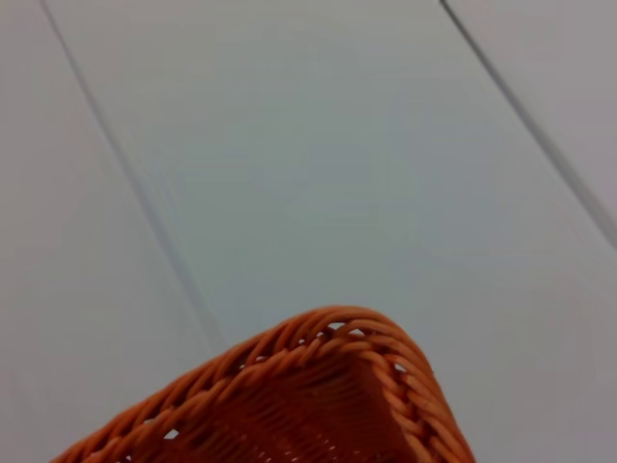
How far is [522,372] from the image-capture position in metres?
0.307

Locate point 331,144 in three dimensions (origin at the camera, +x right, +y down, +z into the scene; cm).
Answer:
(1.0, -5.6, 36.9)

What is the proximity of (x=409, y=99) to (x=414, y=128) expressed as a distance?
22mm

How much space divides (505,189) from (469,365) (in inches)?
4.31

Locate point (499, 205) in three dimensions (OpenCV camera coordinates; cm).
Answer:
(10.9, -1.6, 34.7)

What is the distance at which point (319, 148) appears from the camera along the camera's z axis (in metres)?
0.368

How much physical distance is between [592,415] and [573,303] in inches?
2.28

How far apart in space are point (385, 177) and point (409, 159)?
19 millimetres

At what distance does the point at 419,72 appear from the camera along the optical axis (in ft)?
1.277

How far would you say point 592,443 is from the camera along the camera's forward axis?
29.1 cm

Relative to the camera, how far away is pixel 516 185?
13.86 inches

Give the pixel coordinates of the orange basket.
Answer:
(317,405)

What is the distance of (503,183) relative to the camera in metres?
0.353

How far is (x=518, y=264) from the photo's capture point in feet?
1.078

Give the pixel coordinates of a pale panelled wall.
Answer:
(317, 153)

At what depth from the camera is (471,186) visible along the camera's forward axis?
35.3cm
